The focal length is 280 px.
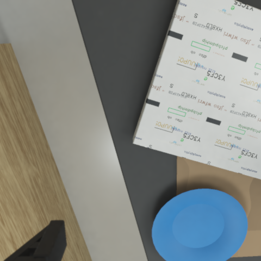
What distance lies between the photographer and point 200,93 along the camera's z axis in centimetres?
32.9

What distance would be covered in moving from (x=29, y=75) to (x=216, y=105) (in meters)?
0.82

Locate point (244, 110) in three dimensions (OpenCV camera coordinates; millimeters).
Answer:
(140, -25, 336)

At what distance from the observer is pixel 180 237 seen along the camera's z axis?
416 mm

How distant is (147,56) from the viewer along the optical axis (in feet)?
1.11

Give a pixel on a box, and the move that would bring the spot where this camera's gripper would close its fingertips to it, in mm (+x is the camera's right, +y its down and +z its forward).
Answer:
(233, 89), offset (109, -91, 212)

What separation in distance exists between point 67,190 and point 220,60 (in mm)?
952

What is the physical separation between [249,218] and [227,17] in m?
0.29

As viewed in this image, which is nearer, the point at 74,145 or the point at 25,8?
the point at 25,8

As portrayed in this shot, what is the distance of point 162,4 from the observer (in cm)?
32.1

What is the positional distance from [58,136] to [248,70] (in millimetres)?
856

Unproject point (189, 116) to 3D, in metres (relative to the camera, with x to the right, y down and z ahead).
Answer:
(0.072, -0.018, 0.338)

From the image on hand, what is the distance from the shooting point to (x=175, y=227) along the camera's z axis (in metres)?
0.41

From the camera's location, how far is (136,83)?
349 mm

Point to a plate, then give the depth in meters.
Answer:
(200, 227), 0.410 meters

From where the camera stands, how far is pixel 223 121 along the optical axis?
13.41 inches

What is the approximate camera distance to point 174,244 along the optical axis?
416 mm

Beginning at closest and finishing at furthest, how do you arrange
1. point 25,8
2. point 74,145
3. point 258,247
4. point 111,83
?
point 111,83 → point 258,247 → point 25,8 → point 74,145
